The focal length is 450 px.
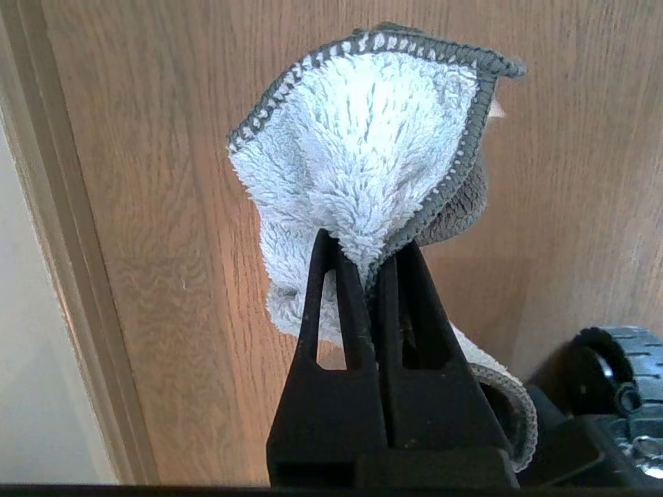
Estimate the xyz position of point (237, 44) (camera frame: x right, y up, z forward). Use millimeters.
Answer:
(-88, 190, 422)

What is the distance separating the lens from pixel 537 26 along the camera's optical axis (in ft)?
1.393

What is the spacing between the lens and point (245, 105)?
446 mm

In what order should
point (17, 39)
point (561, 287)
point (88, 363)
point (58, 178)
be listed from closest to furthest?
1. point (17, 39)
2. point (58, 178)
3. point (88, 363)
4. point (561, 287)

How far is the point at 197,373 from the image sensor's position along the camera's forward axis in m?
0.584

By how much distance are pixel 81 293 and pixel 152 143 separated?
6.74 inches

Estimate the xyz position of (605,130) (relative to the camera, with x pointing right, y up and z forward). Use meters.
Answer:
(0.279, 0.121, 0.468)

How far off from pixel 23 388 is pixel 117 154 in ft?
0.778

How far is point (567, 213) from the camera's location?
50.7 cm

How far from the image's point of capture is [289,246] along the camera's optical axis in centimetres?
14.2

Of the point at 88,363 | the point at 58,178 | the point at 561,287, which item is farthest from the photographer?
the point at 561,287

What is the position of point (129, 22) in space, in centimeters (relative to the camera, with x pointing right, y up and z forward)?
(-18.4, 20.5, 40.8)

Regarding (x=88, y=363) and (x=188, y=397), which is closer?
(x=88, y=363)

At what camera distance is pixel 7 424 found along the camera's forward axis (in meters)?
0.382

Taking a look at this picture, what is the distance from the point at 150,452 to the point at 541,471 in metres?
0.516

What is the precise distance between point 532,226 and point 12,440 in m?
0.556

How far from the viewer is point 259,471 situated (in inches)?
26.36

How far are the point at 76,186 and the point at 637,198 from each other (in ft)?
1.950

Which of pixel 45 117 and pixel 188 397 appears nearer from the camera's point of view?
pixel 45 117

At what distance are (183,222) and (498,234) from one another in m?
0.352

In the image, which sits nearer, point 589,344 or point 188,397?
point 589,344

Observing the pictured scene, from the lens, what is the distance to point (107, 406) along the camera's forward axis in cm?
52.8

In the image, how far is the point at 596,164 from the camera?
0.484m
